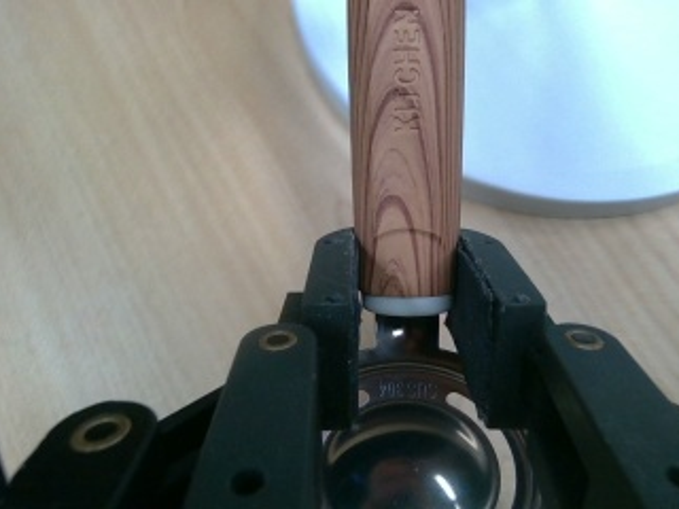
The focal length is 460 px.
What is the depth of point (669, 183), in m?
0.151
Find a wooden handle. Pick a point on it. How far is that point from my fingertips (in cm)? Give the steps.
Where the fingertips would meet: pixel (414, 281), depth ≈ 11.2 cm
Wooden handle: pixel (406, 32), depth ≈ 8.7 cm
Ahead = object depth - fingertip depth = 8.7 - 11.2 = -2.5 cm
Right of the fingertips ≈ -0.4 cm
Down from the fingertips ≈ -4.9 cm
Total distance = √(ahead² + right² + down²) = √((-2.5)² + (-0.4)² + (-4.9)²) = 5.5 cm
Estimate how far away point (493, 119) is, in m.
0.160
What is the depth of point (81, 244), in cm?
15.6
